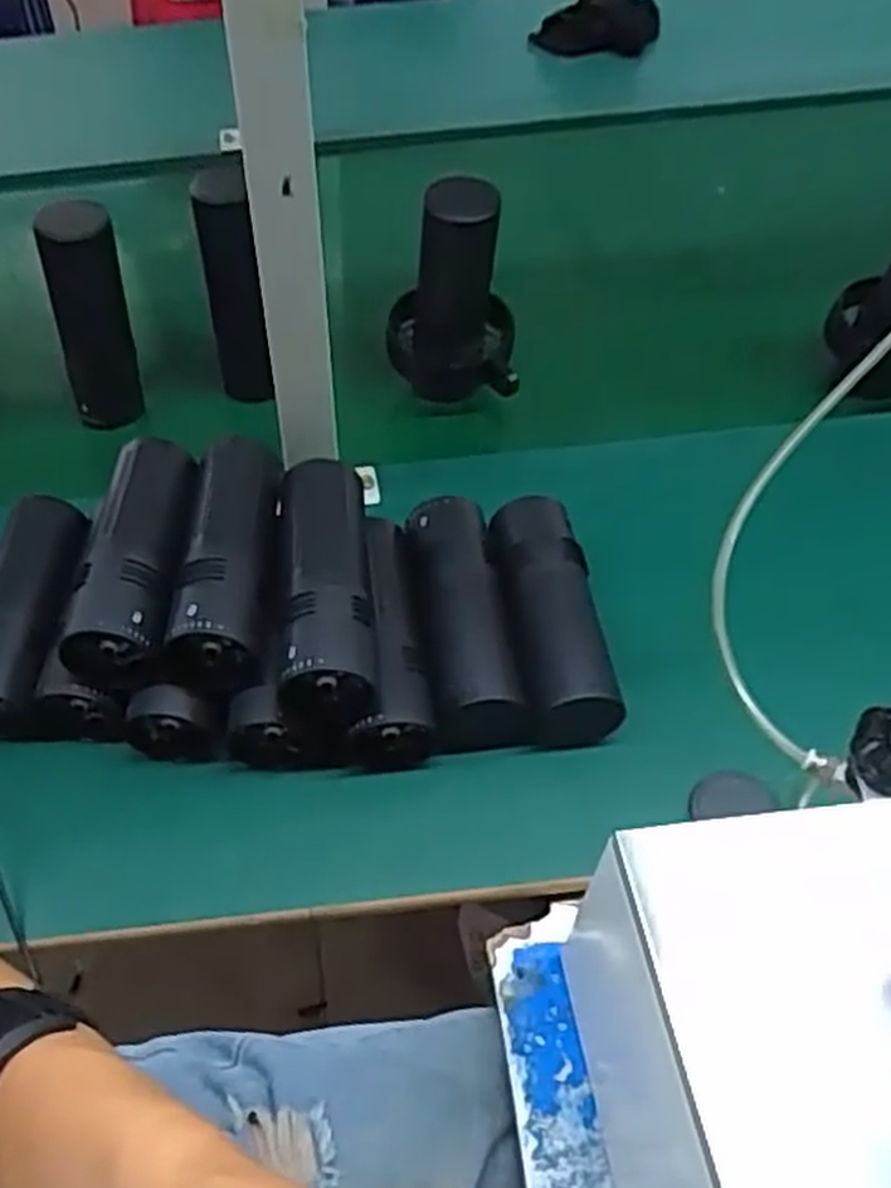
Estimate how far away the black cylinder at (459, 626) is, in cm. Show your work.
Endpoints: (442, 498), (488, 750)
Real size: about 16.3 cm
Apparent size = sqrt((488 - 442)^2 + (750 - 498)^2) = 256 px
Focal length: about 960 px
Depth = focal length * real size / apparent size = 960 * 16.3 / 256 = 61.1 cm
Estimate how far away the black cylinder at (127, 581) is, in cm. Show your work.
Endpoints: (170, 441), (99, 690)
Real size: about 16.0 cm
Apparent size = sqrt((170 - 99)^2 + (690 - 441)^2) = 259 px
Depth = focal length * real size / apparent size = 960 * 16.0 / 259 = 59.3 cm
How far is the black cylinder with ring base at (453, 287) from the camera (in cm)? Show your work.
Endpoints: (439, 179), (456, 404)
Real size: about 16.9 cm
Apparent size = sqrt((456 - 439)^2 + (404 - 179)^2) = 226 px
Depth = focal length * real size / apparent size = 960 * 16.9 / 226 = 71.8 cm
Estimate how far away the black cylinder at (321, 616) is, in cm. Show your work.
Endpoints: (328, 460), (326, 742)
Real size: about 17.1 cm
Apparent size = sqrt((328 - 326)^2 + (742 - 460)^2) = 282 px
Depth = focal length * real size / apparent size = 960 * 17.1 / 282 = 58.2 cm
